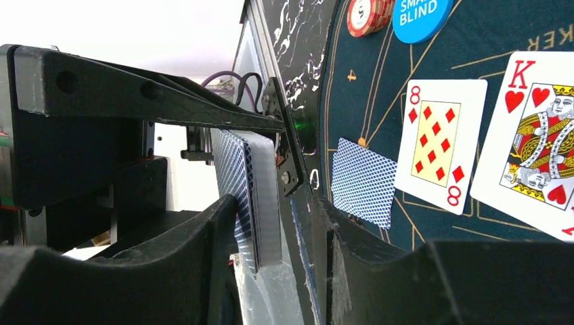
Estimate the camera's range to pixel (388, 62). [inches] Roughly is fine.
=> 10 in.
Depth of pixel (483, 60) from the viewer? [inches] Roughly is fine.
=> 7 in.
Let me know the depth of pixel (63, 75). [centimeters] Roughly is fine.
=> 10 cm.
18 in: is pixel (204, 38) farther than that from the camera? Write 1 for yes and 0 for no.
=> 1
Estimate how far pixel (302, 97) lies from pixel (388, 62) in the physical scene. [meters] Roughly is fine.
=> 0.18 m.
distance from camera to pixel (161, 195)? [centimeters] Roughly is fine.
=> 20 cm.
